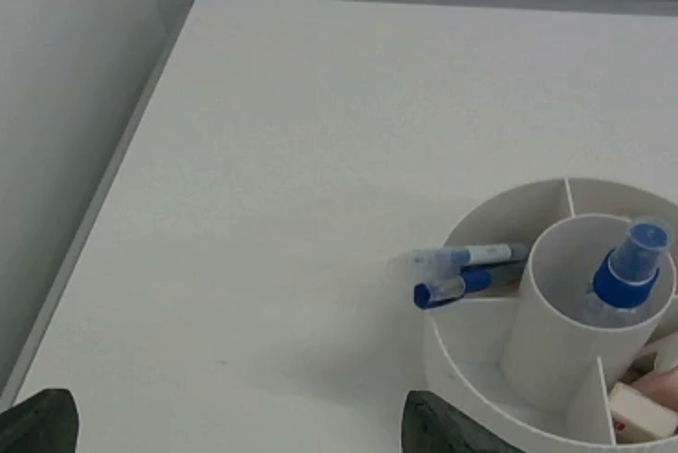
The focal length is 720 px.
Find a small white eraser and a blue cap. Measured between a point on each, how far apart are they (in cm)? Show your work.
Small white eraser: at (644, 420), depth: about 31.1 cm
Blue cap: at (622, 283), depth: about 29.4 cm
Offset across the image: about 6.2 cm
Depth offset = 31.1 - 29.4 = 1.7 cm
Total distance = sqrt(offset across the image^2 + depth offset^2) = sqrt(6.2^2 + 1.7^2) = 6.4 cm
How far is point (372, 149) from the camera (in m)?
0.521
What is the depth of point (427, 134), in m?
0.520
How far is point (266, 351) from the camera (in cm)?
45.0
